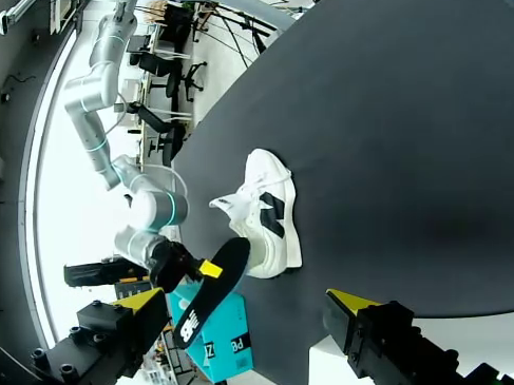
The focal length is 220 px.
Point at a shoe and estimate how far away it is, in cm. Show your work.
Location: (261, 206)
Edge pixels: (234, 231), (295, 198)
Apparent size = √((295 - 234)² + (231 - 198)²) = 69 px
True size ≈ 14.6 cm
Distance from the camera = focal length × true size / apparent size = 220 × 14.6 / 69 = 46.6 cm
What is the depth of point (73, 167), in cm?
266.4
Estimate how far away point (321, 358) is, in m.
0.240
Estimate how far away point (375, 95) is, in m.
0.295
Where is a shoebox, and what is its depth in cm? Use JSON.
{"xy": [221, 351], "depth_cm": 58.5}
